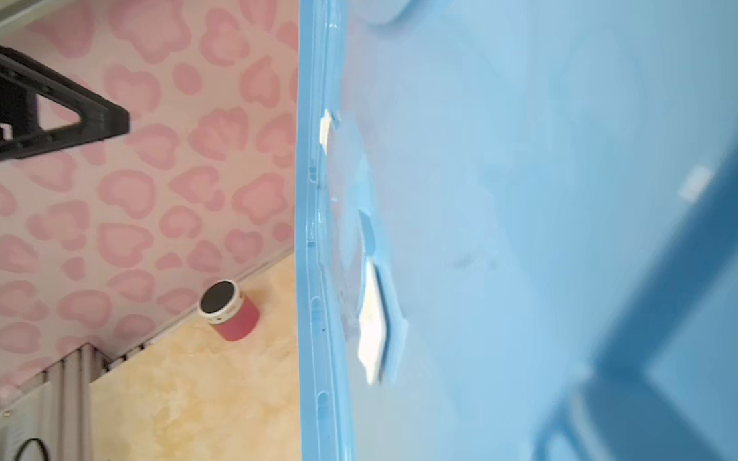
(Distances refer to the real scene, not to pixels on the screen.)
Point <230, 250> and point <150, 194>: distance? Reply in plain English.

Point <230, 250> and point <150, 194> are 15 cm apart.

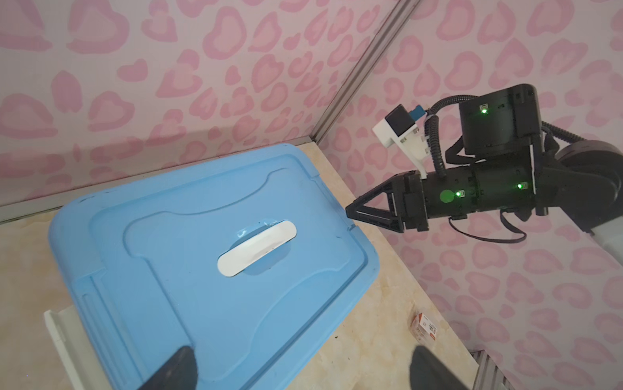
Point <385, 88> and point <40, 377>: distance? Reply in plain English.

Point <385, 88> and point <40, 377> are 79 cm apart.

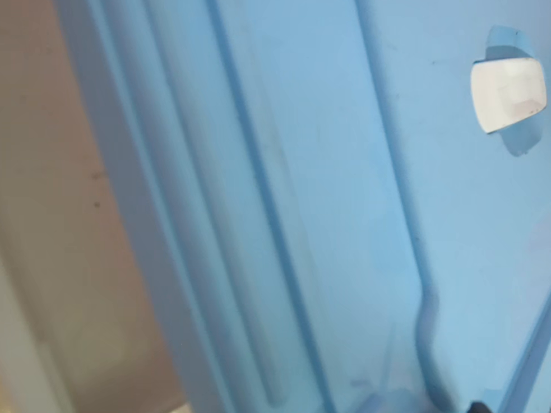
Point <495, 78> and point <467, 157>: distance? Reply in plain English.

Point <495, 78> and point <467, 157> are 4 cm apart.

